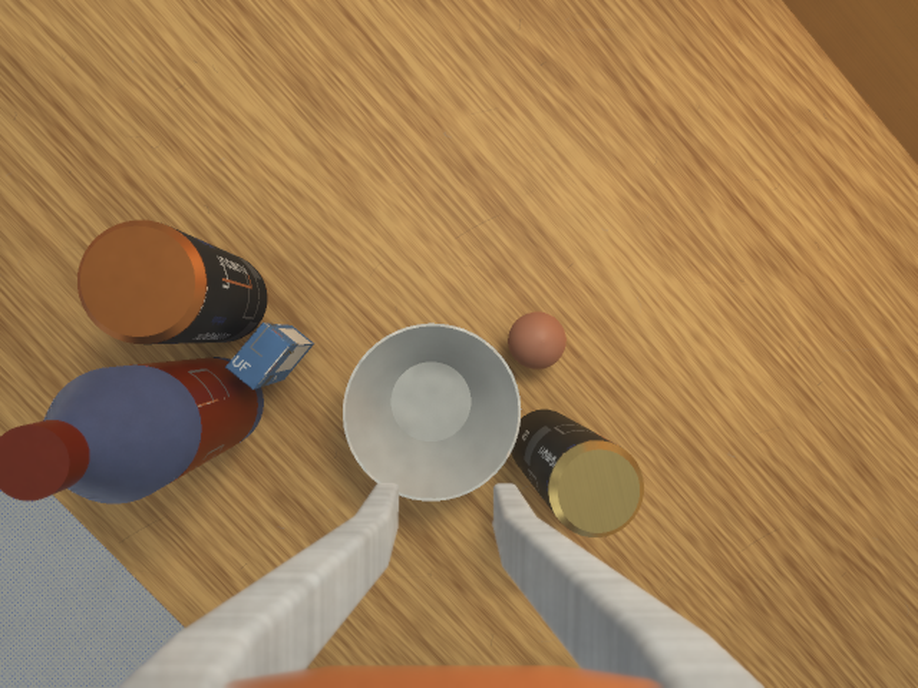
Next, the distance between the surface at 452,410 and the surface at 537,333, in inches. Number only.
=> 3.6
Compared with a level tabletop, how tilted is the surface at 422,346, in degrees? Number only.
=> 65
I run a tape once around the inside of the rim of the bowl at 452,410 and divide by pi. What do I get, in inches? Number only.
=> 4.5
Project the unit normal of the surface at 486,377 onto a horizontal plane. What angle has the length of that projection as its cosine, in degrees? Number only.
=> 25
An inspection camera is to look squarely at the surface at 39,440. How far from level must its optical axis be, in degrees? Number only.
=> 90
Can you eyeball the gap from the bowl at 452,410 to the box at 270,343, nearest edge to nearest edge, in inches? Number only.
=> 1.6
